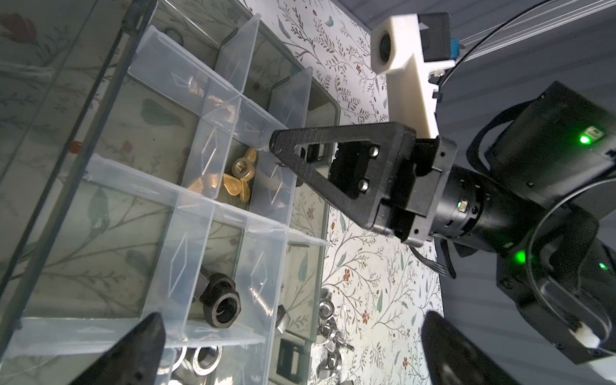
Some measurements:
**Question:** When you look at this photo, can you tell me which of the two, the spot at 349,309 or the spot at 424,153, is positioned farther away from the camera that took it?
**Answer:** The spot at 349,309.

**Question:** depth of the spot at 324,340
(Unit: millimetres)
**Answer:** It's about 309 mm away.

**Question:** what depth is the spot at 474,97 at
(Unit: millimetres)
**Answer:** About 649 mm.

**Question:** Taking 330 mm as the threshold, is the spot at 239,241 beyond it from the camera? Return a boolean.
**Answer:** false

